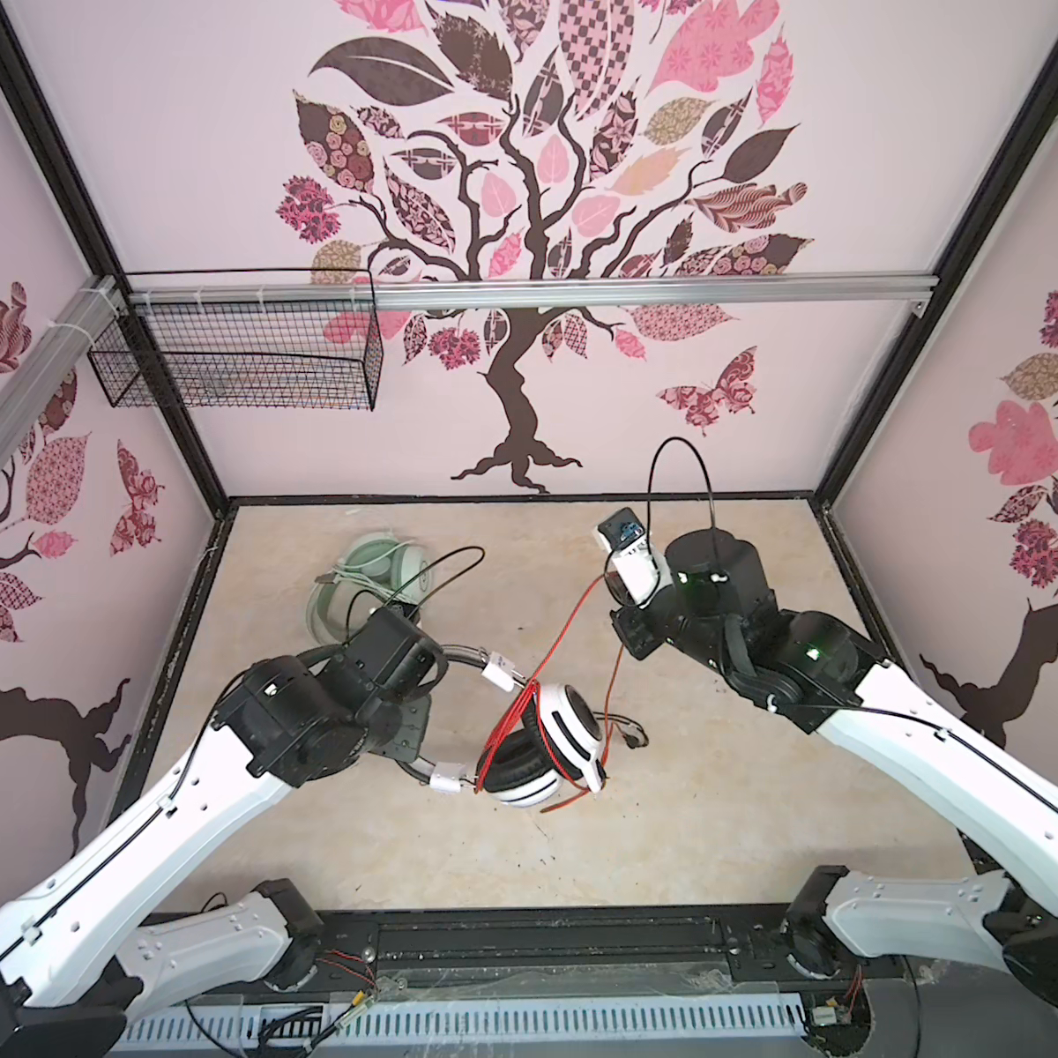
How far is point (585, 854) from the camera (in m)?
0.83
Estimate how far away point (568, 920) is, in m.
0.79
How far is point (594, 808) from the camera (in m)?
0.86
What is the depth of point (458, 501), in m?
1.23
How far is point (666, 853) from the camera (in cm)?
83.4
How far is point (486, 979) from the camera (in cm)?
74.3
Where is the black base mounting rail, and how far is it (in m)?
(435, 954), 0.769 m
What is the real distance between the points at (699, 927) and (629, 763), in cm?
21.5
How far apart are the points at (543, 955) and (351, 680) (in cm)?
49.7
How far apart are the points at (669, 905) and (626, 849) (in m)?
0.08
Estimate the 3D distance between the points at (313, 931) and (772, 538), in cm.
96.4
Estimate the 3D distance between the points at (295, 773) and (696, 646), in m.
0.34
